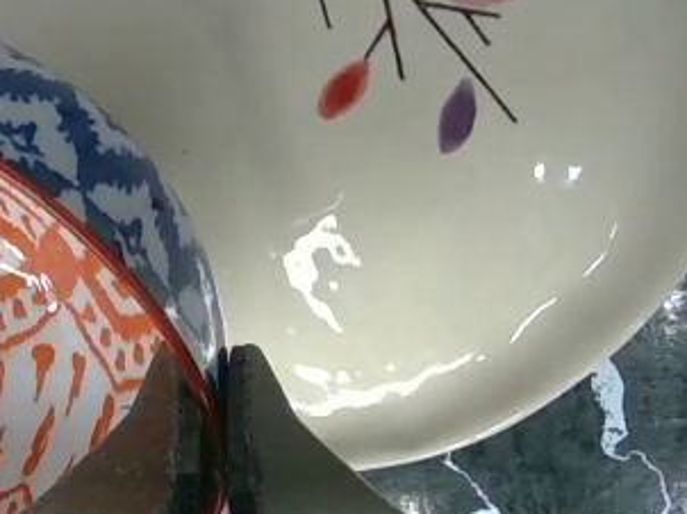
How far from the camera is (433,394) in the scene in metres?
0.192

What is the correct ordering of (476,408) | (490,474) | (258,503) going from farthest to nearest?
(490,474)
(476,408)
(258,503)

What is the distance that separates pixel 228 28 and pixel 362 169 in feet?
0.122

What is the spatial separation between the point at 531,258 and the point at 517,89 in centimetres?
3.3

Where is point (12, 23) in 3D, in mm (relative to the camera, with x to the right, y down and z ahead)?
(-68, -48, 176)

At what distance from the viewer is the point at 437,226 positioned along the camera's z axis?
177mm

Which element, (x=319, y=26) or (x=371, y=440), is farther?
(x=371, y=440)

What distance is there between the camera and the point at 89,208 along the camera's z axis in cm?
9.8

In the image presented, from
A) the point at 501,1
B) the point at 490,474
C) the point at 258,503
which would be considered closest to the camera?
the point at 258,503

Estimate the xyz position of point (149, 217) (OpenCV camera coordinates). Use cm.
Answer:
(-2.4, -0.5, 10.9)

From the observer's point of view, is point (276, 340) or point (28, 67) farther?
point (276, 340)

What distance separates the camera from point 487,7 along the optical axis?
153mm

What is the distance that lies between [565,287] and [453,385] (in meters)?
0.033

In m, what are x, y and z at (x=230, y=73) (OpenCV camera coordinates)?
(-0.022, -0.036, 0.171)

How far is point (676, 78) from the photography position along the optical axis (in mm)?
148

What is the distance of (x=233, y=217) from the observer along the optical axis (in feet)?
0.613

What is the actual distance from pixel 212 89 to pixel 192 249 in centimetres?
6.3

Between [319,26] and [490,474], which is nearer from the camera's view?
[319,26]

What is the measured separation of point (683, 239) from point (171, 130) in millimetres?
97

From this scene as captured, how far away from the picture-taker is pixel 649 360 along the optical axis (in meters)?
0.185

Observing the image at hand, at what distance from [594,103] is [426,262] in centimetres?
4.5

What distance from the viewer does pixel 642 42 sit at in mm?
149

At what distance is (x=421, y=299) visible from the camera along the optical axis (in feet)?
0.608
